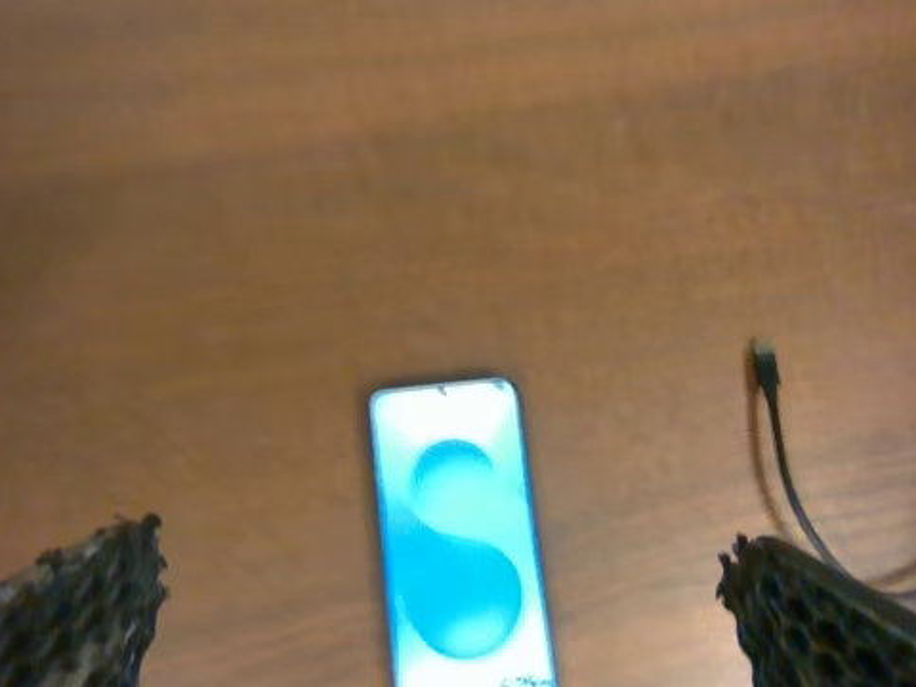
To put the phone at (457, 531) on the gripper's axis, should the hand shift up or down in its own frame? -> Down
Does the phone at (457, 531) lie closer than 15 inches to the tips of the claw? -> Yes
